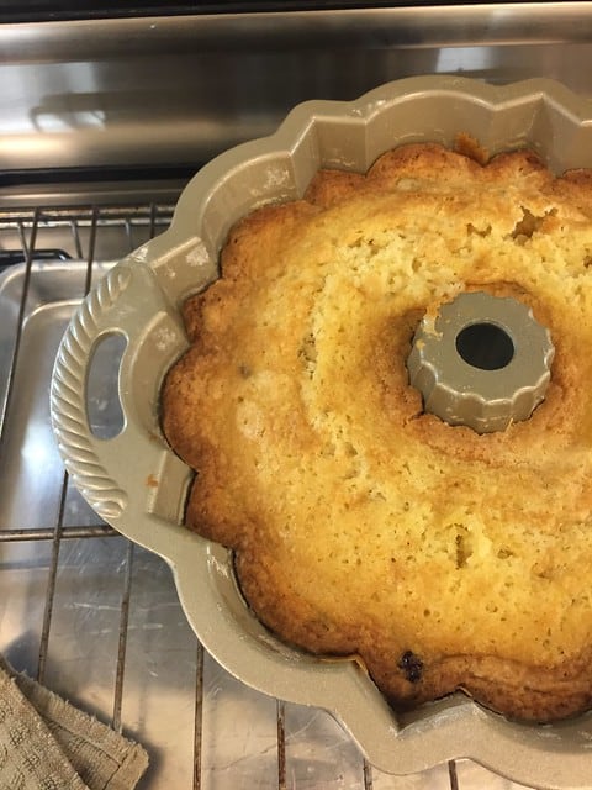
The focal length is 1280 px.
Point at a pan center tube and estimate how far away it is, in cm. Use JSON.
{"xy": [481, 362], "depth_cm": 50.5}
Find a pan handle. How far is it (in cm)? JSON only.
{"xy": [137, 391], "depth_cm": 48.9}
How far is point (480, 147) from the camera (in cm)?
54.0
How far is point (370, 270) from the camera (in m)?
0.508
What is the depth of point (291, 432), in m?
0.483
